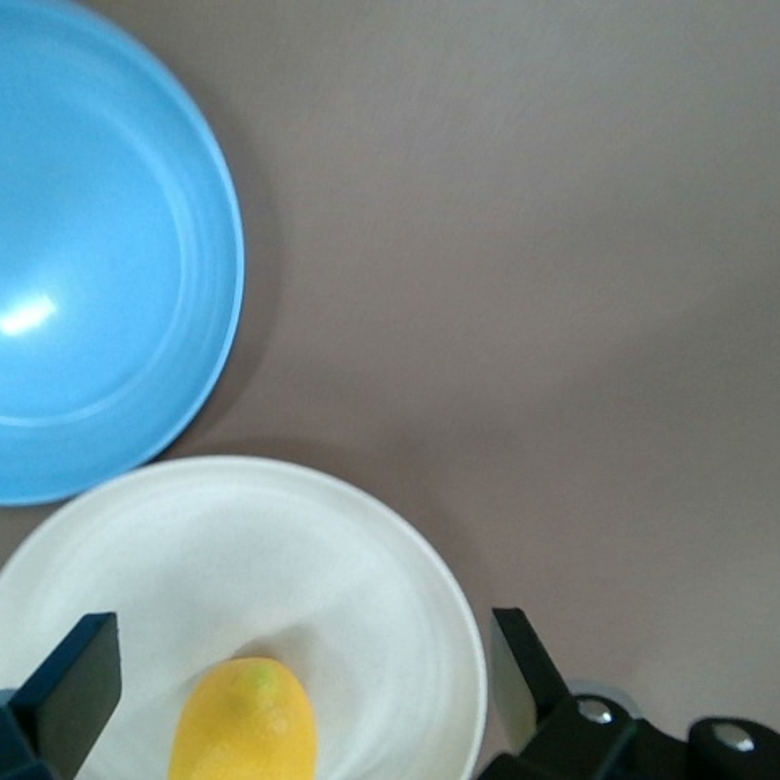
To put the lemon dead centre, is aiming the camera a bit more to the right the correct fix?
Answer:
No.
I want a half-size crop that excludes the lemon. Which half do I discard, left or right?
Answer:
Left.
